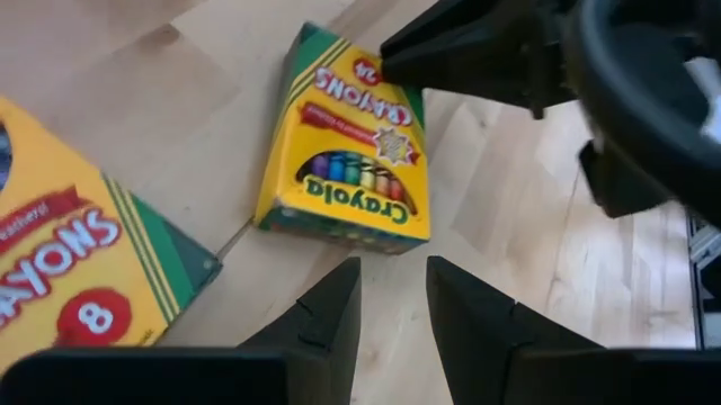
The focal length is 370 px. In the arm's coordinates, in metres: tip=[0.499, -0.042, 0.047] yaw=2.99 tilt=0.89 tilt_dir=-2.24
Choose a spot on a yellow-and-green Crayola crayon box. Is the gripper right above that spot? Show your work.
Yellow-and-green Crayola crayon box: at (344, 190)
Going straight down, the gripper lands at: (317, 295)
Offset right in the picture ≈ -0.002 m
Offset up in the picture ≈ 0.038 m
Picture right, in the arm's axes = (cos(yaw), sin(yaw)) = (cos(2.99), sin(2.99)) = (-0.989, 0.151)
Picture up, in the arm's axes = (-sin(yaw), cos(yaw)) = (-0.151, -0.989)
Move = offset right × picture right + offset up × picture up = -0.002 × (-0.989, 0.151) + 0.038 × (-0.151, -0.989) = (-0.004, -0.038) m
New position = tip + move = (0.499, -0.042) + (-0.004, -0.038) = (0.495, -0.080) m
Distance to move = √((-0.004)² + (-0.038)²) = 0.038 m
Lined up (within 0.02 m)? 0.038 ≥ 0.02, so no
